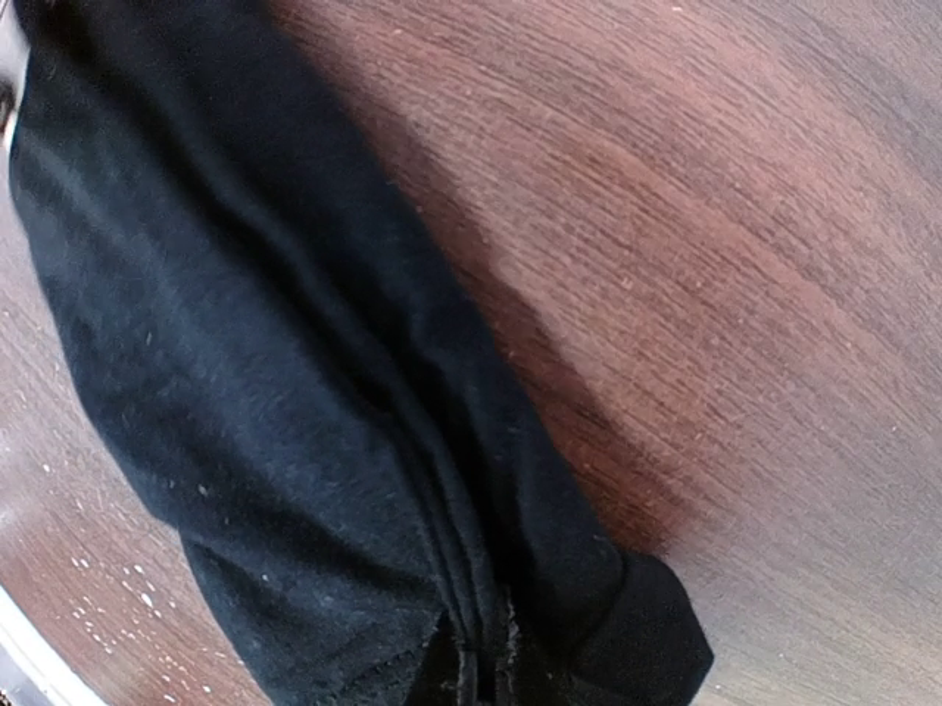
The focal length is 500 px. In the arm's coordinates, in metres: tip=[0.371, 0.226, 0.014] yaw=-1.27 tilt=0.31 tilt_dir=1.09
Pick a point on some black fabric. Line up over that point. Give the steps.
Black fabric: pixel (302, 396)
Where the gripper would land: (491, 601)
Offset right in the image: about -0.031 m
Offset up in the image: about 0.048 m
Image right, in the arm's axes = (cos(yaw), sin(yaw)) = (cos(-1.27), sin(-1.27)) = (0.296, -0.955)
Image up, in the arm's axes = (-sin(yaw), cos(yaw)) = (0.955, 0.296)
Move = offset right * image right + offset up * image up = -0.031 * (0.296, -0.955) + 0.048 * (0.955, 0.296) = (0.037, 0.044) m
New position = tip + move = (0.371, 0.226) + (0.037, 0.044) = (0.408, 0.270) m
Distance to move = sqrt(0.037^2 + 0.044^2) = 0.057 m
Lined up already (within 0.02 m)? 0.057 >= 0.02, so no
